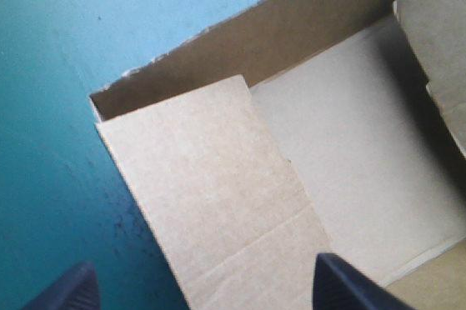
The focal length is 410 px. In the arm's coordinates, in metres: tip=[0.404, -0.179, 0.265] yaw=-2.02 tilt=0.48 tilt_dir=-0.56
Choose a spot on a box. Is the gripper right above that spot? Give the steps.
Box: at (285, 137)
Going straight down, the gripper lands at: (196, 265)
Gap right in the image ≈ 0.074 m
Gap up in the image ≈ 0.083 m
Image right, in the arm's axes = (cos(yaw), sin(yaw)) = (cos(-2.02), sin(-2.02)) = (-0.434, -0.901)
Image up, in the arm's axes = (-sin(yaw), cos(yaw)) = (0.901, -0.434)
Move = gap right × image right + gap up × image up = 0.074 × (-0.434, -0.901) + 0.083 × (0.901, -0.434) = (0.043, -0.103) m
Target = tip + move = (0.404, -0.179) + (0.043, -0.103) = (0.447, -0.282) m
Length of the move = √(0.043² + (-0.103)²) = 0.112 m
Lined up (within 0.02 m)? 0.112 ≥ 0.02, so no
